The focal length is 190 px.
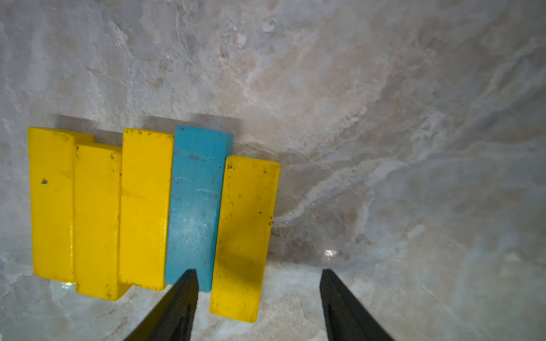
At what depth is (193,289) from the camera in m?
0.09

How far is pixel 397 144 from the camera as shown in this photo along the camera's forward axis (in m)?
0.11

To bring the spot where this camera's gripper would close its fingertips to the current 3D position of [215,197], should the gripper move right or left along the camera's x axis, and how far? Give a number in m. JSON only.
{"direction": "left", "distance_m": 0.026}

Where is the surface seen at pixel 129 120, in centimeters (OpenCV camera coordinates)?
(-8.3, -2.9, 12.0)

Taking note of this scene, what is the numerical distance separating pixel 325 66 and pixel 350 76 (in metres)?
0.01

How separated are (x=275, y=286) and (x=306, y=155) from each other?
0.267ft

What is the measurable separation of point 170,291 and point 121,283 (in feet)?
0.23

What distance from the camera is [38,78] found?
12.2 cm

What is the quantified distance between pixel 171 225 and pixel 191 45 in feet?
0.32

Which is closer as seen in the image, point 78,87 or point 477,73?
point 477,73

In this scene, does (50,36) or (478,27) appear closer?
(478,27)

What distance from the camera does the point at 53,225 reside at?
117mm

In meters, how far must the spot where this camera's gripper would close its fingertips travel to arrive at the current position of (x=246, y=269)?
0.02

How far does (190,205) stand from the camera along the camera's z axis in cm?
10.8

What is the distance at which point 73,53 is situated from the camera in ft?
0.39

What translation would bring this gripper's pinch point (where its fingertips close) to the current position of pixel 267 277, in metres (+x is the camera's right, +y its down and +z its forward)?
(0.003, 0.014, 0.030)

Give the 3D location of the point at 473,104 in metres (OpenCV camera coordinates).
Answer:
(0.112, -0.033, 0.100)

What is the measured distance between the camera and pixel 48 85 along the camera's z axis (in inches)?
4.79

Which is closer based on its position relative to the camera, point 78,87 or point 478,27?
point 478,27

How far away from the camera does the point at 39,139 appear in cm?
11.0

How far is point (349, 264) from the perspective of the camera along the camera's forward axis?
0.12m

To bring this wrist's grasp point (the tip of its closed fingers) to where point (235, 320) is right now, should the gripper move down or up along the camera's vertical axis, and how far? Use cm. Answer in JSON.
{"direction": "down", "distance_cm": 4.5}

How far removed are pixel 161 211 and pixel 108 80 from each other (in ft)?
0.27

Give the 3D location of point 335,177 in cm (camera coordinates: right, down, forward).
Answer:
(4.3, 0.3, 11.2)

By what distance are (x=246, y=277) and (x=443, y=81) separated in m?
0.15
